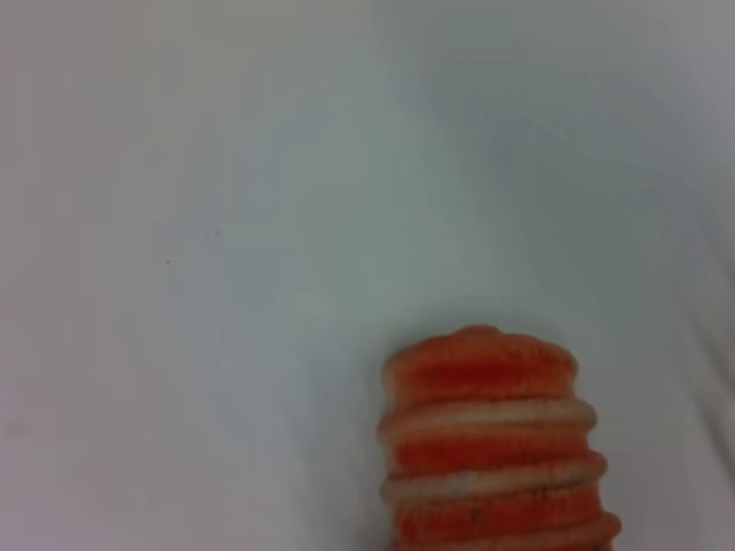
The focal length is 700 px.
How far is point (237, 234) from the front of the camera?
0.225 meters

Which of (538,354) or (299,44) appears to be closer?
(538,354)

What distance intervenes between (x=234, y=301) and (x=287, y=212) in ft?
0.113

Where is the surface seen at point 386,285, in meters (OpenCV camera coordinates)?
(0.009, 0.002, 0.229)

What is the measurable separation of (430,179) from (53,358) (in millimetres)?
132

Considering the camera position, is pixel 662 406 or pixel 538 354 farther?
pixel 662 406

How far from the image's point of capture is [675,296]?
0.810 feet

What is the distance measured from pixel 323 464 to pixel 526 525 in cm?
6.3

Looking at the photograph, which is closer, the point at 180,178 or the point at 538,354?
the point at 538,354

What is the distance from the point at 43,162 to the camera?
21.8 cm

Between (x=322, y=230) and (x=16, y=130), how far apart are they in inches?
3.91

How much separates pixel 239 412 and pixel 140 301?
0.148 feet

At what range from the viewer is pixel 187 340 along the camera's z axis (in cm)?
21.2

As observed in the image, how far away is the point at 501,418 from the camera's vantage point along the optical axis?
7.03 inches

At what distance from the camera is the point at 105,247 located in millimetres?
214

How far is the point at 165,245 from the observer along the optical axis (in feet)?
0.718

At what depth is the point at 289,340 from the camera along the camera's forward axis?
218 millimetres

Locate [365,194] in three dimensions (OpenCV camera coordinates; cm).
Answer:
(0.2, -2.9, 23.6)

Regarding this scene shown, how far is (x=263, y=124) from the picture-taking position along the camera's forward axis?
237mm

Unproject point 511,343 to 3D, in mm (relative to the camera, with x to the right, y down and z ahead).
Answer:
(41, 18, 190)

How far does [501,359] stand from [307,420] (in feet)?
0.207
